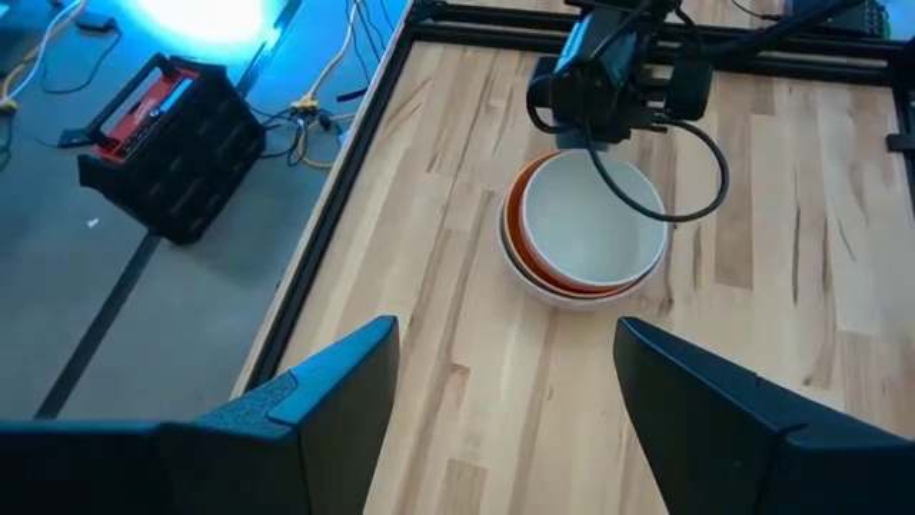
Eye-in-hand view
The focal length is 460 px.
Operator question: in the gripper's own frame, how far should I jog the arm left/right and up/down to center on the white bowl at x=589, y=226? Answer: 12.8 cm to the right, then 8.0 cm down.
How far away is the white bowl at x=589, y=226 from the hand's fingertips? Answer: 41.9 cm.
